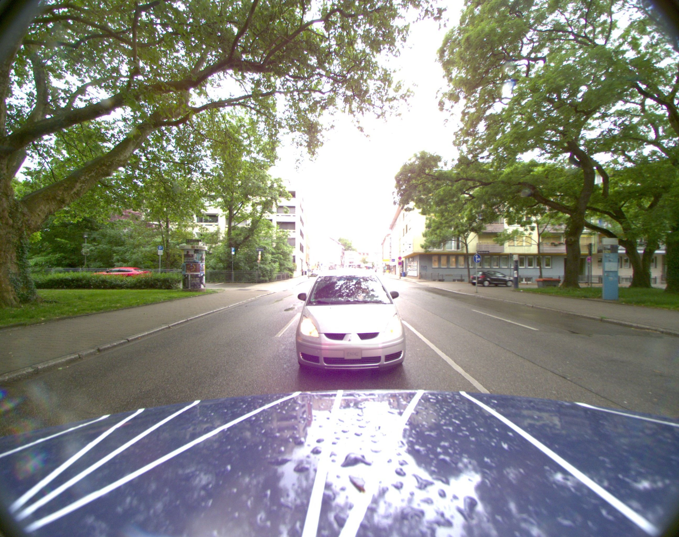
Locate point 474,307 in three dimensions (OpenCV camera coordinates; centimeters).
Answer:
(581, 159, 1040)

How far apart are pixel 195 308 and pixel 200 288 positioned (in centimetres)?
472

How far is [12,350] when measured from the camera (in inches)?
189

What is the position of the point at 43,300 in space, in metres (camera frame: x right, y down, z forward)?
(-10.00, 1.00, 8.01)

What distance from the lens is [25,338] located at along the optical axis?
5520 mm

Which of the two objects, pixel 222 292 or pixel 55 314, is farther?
pixel 222 292

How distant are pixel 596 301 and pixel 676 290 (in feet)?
14.4

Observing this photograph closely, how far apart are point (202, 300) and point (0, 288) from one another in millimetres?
6146

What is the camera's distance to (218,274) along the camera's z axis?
26.0m

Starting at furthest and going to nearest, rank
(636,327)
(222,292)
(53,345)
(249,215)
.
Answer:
(249,215) > (222,292) > (636,327) > (53,345)

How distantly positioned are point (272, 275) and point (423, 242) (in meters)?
21.0

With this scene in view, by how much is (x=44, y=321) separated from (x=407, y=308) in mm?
11318

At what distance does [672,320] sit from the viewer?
293 inches

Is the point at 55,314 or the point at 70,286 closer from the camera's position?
the point at 55,314

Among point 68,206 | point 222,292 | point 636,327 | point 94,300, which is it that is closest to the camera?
point 636,327

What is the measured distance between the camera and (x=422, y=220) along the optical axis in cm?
3349

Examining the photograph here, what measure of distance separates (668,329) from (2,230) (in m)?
18.6

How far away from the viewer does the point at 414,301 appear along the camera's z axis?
482 inches

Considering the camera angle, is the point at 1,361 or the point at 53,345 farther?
the point at 53,345

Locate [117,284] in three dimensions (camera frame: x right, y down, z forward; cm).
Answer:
(-1505, 89, 1605)

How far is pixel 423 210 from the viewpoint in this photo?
20379 mm

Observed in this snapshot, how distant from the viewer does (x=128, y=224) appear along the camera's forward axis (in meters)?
29.6

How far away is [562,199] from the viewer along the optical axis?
19.0 meters
